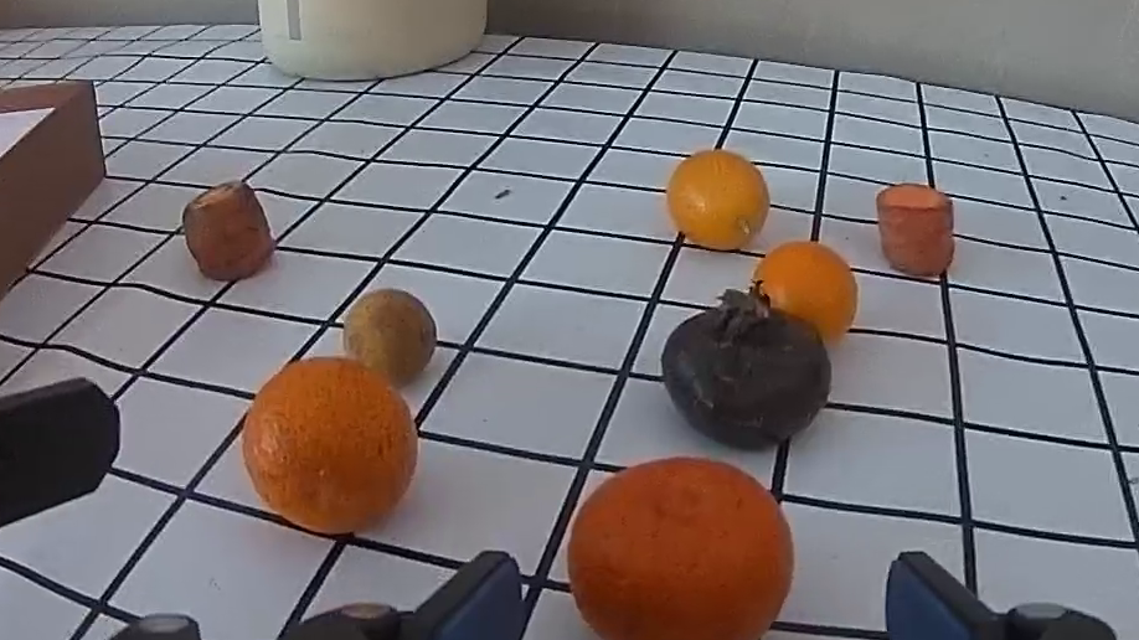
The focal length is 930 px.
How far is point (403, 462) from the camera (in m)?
0.190
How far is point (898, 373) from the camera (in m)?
0.267
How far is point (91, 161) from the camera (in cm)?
33.0
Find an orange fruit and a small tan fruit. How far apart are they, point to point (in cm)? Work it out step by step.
Orange fruit: pixel (679, 553), depth ≈ 13.9 cm
Small tan fruit: pixel (390, 330), depth ≈ 23.1 cm
Difference in the image plane ≈ 8.6 cm
Depth difference = 23.1 - 13.9 = 9.2 cm
Total distance = √(difference in the image plane² + depth difference²) = √(8.6² + 9.2²) = 12.6 cm
